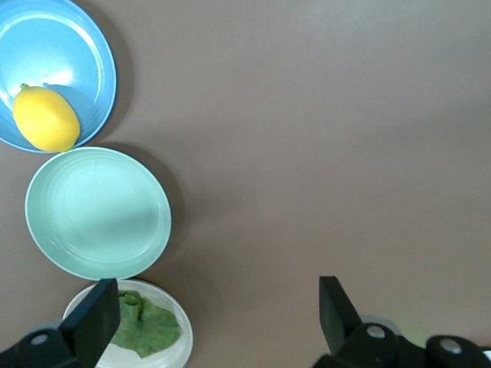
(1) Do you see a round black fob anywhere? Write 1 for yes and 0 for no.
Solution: 0
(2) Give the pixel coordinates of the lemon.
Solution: (46, 119)
